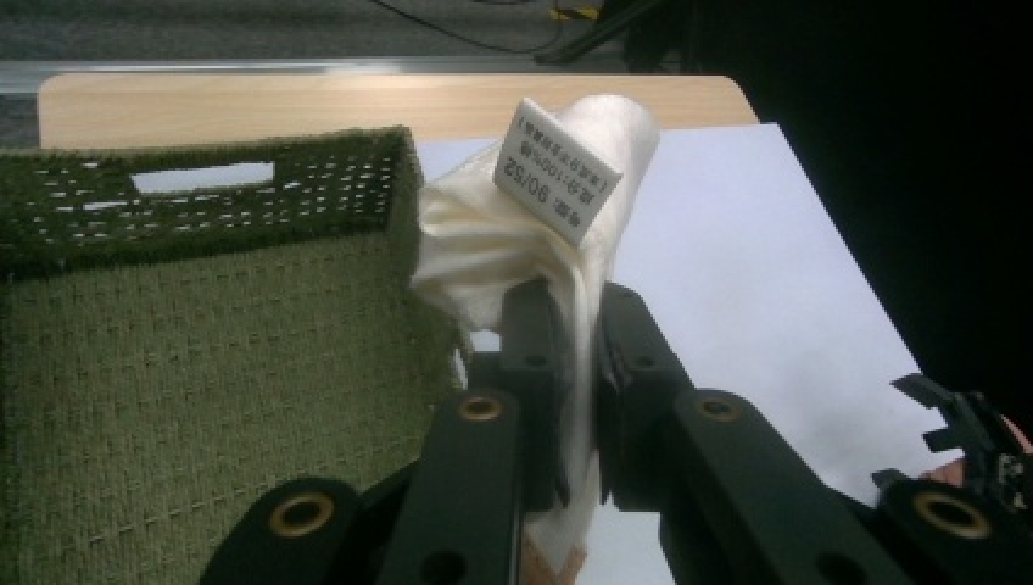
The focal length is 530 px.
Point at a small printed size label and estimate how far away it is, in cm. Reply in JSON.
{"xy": [549, 171], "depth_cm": 9.3}
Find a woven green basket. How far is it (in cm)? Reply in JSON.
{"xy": [227, 349], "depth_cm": 36.6}
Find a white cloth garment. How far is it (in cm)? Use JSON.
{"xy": [488, 247], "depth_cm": 10.6}
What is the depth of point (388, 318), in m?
0.41
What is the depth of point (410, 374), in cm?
40.3
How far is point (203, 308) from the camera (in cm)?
37.1
